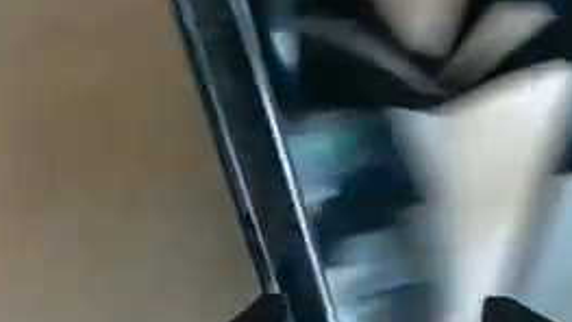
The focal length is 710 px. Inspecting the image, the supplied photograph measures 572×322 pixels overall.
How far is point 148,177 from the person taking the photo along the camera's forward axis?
157 mm

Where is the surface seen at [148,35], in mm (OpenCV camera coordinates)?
(-30, -27, 157)

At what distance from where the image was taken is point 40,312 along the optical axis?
137 mm

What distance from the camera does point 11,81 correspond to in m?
0.134

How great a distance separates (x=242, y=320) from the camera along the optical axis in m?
0.094

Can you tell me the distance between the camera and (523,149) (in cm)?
31.4

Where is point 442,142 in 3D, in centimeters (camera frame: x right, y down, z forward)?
(5.8, -0.7, 25.6)

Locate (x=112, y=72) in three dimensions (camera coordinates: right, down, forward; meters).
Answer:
(-0.036, -0.018, 0.150)

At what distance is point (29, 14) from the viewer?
13.6 centimetres

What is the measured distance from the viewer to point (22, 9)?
13.5 cm

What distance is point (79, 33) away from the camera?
5.68 inches

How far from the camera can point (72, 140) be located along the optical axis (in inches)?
5.62
